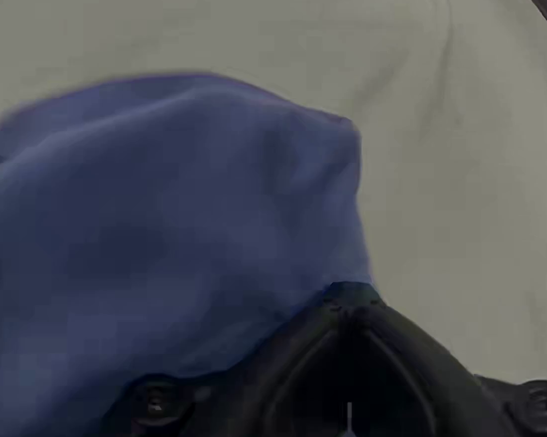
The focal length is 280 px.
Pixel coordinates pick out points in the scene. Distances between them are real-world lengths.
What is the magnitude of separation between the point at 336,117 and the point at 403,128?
0.05 meters

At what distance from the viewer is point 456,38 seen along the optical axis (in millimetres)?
192

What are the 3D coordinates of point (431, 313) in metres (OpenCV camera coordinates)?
(0.086, 0.059, 0.141)

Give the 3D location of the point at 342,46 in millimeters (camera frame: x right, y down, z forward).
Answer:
(42, -114, 160)

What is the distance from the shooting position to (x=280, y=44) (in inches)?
5.95

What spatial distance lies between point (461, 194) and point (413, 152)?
4.6 centimetres

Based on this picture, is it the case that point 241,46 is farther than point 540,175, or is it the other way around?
point 540,175

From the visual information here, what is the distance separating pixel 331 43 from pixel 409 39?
0.08 metres

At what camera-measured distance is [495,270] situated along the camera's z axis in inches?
6.09

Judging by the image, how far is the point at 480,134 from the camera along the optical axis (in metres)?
0.17

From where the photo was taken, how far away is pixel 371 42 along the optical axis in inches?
6.54

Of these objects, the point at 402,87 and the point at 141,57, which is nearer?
the point at 141,57

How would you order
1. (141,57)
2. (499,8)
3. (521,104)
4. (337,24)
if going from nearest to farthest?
(141,57) → (337,24) → (521,104) → (499,8)

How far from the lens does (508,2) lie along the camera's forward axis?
0.26 meters

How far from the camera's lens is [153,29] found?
0.453 feet

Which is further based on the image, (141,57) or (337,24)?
(337,24)

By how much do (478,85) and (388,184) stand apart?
0.505 feet

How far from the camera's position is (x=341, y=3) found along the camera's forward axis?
0.17 meters

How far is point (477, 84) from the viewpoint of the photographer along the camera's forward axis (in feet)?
0.60

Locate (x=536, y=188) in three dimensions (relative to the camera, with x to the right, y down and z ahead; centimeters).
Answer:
(23.5, -1.6, 17.9)

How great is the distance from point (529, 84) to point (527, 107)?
0.174ft

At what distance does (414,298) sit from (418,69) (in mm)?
164

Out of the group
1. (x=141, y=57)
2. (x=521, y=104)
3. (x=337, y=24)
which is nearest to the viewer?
(x=141, y=57)
